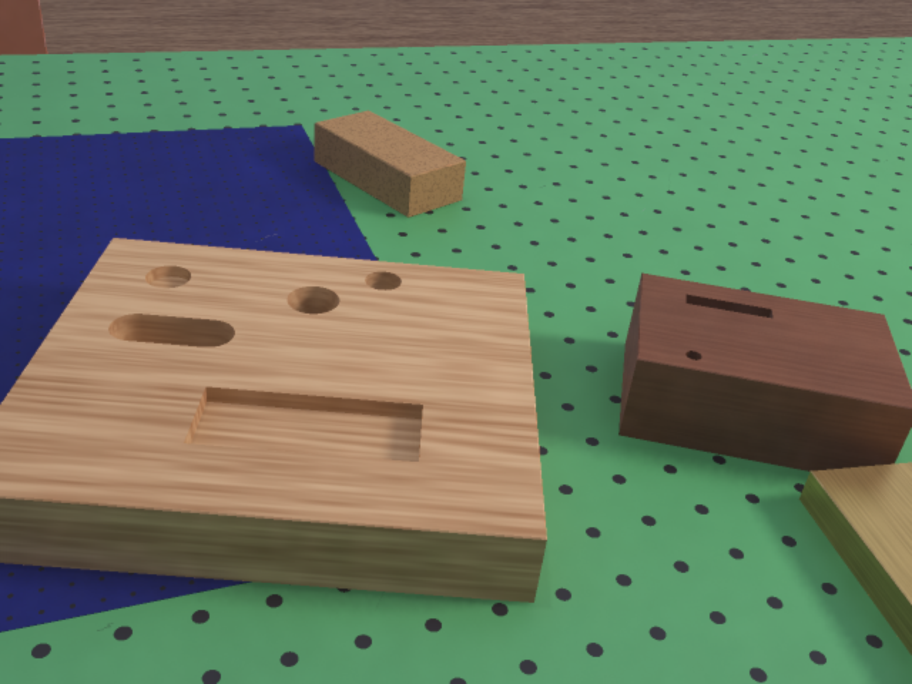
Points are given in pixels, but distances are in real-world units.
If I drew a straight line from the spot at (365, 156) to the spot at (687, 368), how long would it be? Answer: 0.278 meters
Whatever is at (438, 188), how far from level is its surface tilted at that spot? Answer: 90 degrees
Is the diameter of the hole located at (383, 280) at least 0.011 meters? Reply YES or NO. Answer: YES
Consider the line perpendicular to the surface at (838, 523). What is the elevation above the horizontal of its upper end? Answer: 1 degree
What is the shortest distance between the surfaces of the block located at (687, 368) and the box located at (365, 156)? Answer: 0.167 meters
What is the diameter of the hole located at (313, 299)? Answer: 0.024 meters
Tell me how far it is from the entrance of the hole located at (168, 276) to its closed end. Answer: 0.006 meters
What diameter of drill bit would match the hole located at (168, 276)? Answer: 0.021 meters
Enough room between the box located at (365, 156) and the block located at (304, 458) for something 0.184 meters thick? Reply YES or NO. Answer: NO
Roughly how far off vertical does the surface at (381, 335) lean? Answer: 90 degrees
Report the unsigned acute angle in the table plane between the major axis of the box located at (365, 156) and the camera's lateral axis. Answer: 47 degrees
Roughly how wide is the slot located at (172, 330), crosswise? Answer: 0.021 meters
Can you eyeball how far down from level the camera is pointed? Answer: 34 degrees
